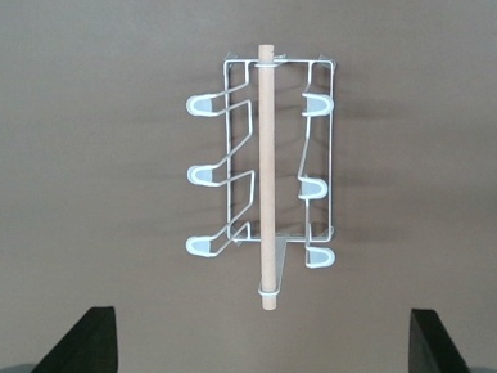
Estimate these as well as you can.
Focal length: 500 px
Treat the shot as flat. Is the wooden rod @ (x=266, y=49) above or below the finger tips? above
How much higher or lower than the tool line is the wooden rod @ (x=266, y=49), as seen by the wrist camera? 12.6 cm up
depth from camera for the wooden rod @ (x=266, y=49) 43.5 cm
